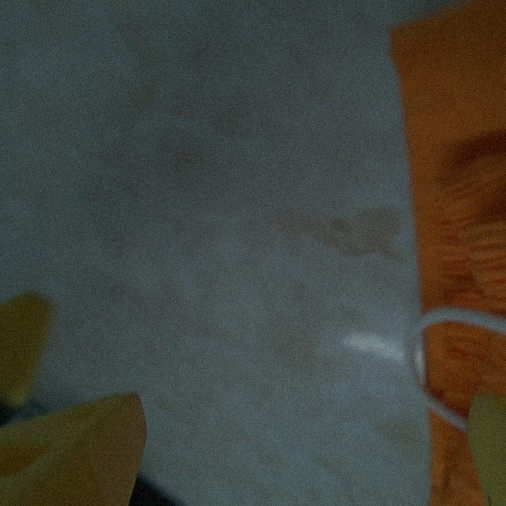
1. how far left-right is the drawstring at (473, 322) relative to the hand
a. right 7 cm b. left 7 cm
a.
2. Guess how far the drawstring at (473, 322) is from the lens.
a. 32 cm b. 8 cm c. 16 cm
c.
